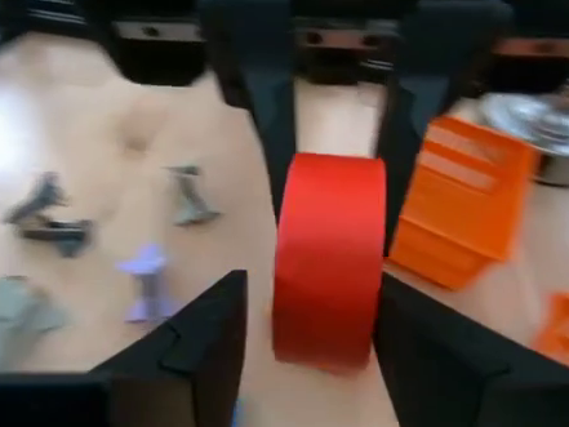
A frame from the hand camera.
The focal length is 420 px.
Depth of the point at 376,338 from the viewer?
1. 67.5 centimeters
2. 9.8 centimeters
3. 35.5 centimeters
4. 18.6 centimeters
2. 9.8 centimeters
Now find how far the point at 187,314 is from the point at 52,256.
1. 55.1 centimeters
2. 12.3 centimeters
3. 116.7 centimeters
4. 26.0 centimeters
4. 26.0 centimeters
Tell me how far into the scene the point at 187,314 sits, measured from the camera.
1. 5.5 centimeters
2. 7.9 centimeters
2. 7.9 centimeters
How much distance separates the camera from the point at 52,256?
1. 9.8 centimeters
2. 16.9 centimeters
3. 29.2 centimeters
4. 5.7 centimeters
3. 29.2 centimeters
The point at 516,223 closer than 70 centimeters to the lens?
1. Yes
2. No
1. Yes
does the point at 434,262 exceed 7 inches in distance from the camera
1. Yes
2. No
1. Yes
